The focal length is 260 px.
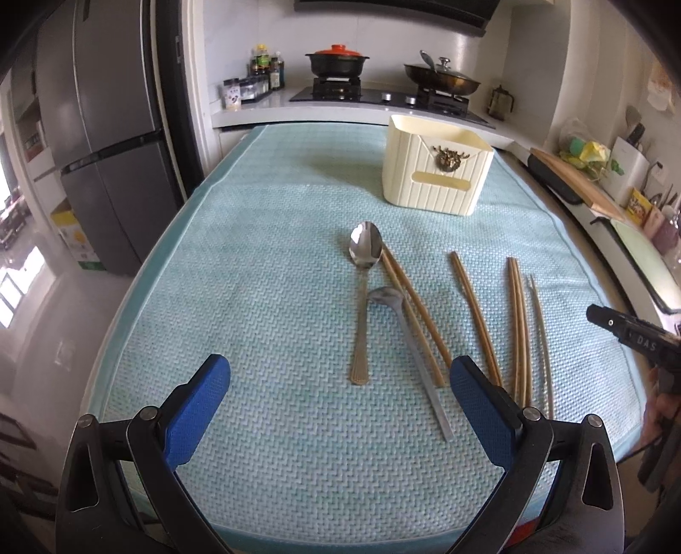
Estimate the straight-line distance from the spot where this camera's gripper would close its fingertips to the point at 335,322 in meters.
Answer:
0.130

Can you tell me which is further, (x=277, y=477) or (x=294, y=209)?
(x=294, y=209)

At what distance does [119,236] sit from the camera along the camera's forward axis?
962mm

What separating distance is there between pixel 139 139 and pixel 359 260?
0.934m

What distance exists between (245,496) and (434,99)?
3.852 ft

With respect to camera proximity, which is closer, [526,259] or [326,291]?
[326,291]

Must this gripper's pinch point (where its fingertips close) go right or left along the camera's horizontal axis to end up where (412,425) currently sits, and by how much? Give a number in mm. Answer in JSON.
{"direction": "right", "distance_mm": 62}

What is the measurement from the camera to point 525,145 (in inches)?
25.27

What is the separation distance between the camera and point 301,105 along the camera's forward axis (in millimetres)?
669

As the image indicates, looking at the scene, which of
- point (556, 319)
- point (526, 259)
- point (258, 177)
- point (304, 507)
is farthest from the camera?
point (258, 177)

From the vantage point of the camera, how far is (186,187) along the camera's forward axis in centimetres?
79.3

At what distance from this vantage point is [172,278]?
28.7cm

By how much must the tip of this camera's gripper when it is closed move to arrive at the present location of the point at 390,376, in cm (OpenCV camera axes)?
(4.7, 5.0, 9.2)

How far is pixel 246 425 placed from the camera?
186mm

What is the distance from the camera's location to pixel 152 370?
20.4 centimetres

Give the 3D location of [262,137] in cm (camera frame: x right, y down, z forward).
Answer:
(-20.7, -39.5, 61.7)

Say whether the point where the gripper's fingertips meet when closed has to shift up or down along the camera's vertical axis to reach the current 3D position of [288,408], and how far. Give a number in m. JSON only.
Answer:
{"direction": "down", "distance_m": 0.070}

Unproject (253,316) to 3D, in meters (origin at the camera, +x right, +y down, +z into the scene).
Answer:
(-0.088, 0.035, 0.259)

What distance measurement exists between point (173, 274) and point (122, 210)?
99.2 cm

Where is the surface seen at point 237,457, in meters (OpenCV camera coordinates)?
(-0.081, 0.141, 0.166)

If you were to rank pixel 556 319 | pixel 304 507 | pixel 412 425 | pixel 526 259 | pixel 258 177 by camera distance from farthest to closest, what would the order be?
pixel 258 177
pixel 526 259
pixel 556 319
pixel 412 425
pixel 304 507

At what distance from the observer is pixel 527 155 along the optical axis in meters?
0.601

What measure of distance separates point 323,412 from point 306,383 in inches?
1.18

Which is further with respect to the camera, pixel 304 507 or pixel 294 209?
pixel 294 209

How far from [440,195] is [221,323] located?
0.354m

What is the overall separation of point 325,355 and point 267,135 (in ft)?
2.082

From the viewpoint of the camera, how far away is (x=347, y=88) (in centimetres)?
79.8
